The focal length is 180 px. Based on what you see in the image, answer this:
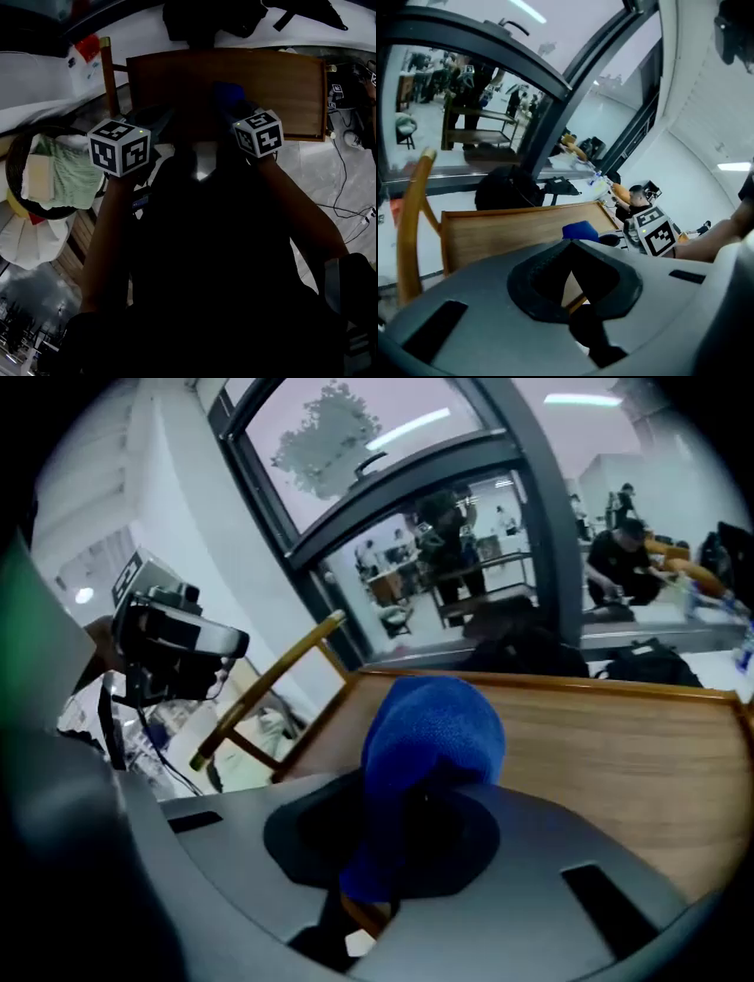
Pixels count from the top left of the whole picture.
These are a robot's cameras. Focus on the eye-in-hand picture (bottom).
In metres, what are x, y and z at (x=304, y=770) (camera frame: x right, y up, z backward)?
(-0.128, -0.148, -0.257)

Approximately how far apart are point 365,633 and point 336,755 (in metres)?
0.866

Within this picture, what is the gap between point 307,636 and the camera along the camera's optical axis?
0.327 meters

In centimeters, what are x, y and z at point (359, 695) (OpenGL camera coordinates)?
(-4.8, -3.3, -34.3)

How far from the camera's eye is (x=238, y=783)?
1.752ft

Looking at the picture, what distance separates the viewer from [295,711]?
3.399 ft

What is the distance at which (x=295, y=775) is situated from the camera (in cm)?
25.7

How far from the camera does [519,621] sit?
43.9 cm

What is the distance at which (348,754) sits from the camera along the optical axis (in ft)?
0.805

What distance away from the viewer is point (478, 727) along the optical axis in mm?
79

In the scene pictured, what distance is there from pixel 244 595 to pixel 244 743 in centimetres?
57.0

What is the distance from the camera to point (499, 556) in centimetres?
47.2

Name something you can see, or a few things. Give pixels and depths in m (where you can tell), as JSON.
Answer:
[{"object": "wooden worktop", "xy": [612, 733]}, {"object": "blue cloth", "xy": [434, 725], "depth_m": 0.080}]

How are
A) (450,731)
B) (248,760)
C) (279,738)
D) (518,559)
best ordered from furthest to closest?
(279,738) → (248,760) → (518,559) → (450,731)

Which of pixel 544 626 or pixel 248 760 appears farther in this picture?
pixel 248 760

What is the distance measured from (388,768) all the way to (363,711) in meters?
0.222

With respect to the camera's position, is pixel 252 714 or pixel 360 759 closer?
pixel 360 759

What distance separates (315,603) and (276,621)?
8.31 inches
